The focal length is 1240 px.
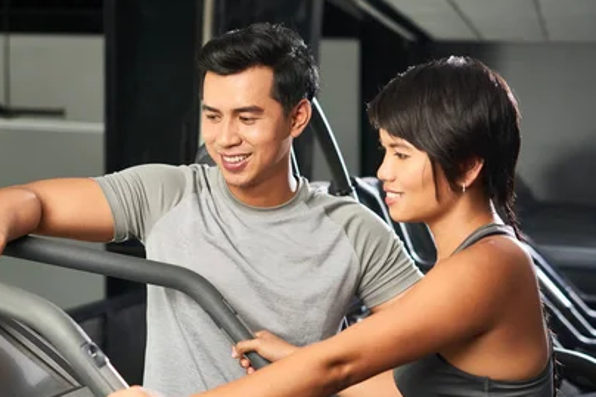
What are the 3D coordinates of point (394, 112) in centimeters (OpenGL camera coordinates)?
(12, 11, -157)

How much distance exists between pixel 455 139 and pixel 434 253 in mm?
3140

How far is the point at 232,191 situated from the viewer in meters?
1.85

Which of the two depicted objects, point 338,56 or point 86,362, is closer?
point 86,362

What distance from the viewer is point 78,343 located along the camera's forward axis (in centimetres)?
142

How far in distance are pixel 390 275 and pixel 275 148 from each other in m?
0.26

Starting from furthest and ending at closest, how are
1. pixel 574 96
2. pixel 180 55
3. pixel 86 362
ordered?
pixel 574 96 → pixel 180 55 → pixel 86 362

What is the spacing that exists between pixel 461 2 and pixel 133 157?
15.2 ft

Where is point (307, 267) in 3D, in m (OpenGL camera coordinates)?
(0.01, -0.10, -1.79)

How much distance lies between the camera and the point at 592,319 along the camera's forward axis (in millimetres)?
5861

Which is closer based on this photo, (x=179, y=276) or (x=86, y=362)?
(x=86, y=362)

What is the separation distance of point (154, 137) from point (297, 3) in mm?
647

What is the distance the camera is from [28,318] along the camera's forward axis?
4.67 ft

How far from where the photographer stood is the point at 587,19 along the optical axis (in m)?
8.68

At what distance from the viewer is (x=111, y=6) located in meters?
4.15

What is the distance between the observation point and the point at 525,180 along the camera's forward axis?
29.6 feet

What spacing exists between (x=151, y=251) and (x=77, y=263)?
0.15 metres

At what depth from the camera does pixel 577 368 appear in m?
3.03

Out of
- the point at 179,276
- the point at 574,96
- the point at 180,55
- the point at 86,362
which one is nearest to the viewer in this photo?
the point at 86,362

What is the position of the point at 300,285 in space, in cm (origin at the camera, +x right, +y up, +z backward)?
(0, -12, -177)

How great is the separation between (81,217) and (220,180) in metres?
0.22

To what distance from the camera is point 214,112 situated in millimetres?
1805

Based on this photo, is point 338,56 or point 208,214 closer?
point 208,214
